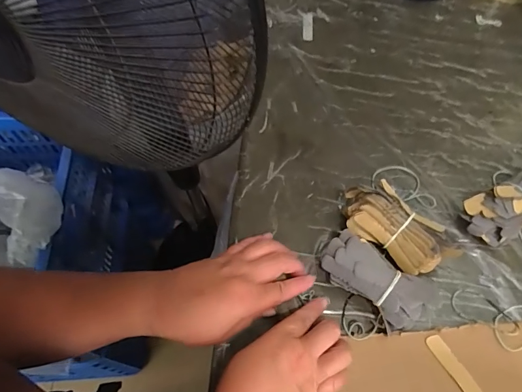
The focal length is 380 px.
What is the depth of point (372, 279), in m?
0.380
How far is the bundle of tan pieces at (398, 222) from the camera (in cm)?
42.3
